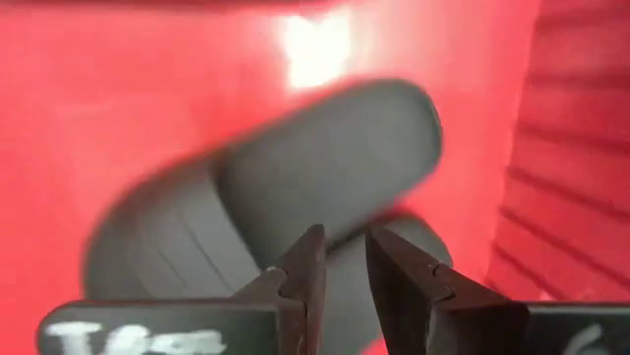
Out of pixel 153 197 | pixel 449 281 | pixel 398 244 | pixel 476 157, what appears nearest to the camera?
pixel 449 281

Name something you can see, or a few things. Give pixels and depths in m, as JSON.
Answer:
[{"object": "slides", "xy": [325, 169], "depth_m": 0.188}]

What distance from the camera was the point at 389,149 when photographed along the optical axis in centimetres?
19.3

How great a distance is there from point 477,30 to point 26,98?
10.48 inches

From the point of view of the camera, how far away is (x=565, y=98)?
187 millimetres

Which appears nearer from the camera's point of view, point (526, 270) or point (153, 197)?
point (153, 197)

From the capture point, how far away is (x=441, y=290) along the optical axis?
62mm

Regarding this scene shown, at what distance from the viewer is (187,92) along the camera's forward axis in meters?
0.188

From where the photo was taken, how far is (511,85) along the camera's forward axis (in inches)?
8.16

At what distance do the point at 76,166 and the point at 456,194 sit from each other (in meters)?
0.249

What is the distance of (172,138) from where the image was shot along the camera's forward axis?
194 mm

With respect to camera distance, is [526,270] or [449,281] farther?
[526,270]

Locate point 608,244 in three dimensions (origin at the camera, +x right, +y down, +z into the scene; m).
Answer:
(0.157, 0.035, 0.170)

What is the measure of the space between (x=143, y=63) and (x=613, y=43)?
9.87 inches

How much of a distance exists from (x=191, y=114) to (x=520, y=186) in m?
0.225

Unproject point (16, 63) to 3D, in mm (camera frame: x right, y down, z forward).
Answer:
(-161, -62, 170)

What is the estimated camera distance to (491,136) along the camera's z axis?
0.217 metres

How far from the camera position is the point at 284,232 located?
0.188 metres
